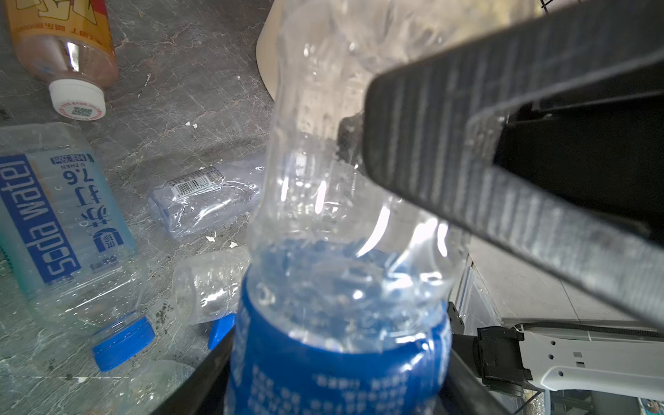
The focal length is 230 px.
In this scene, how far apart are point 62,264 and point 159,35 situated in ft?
0.86

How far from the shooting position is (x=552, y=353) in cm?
33.4

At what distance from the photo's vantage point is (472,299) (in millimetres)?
623

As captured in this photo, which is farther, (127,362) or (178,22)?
(178,22)

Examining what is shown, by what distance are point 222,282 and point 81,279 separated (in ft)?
0.27

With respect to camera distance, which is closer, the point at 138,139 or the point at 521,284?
the point at 138,139

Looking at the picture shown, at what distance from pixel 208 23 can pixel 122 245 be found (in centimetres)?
31.2

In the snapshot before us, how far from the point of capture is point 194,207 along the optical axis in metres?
0.21

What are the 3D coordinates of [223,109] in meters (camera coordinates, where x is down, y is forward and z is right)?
(-0.107, 0.307, -0.144)

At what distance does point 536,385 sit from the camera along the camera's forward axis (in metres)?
0.34

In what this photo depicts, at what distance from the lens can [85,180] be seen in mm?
161

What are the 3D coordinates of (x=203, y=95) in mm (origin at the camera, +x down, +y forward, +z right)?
(-120, 295, -164)

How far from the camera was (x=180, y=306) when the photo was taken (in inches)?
8.24

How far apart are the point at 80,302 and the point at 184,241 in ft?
0.30

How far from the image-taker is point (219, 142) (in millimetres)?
291

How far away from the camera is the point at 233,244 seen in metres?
0.27

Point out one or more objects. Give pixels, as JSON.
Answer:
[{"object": "blue label", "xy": [339, 377]}]

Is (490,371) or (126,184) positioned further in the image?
(490,371)
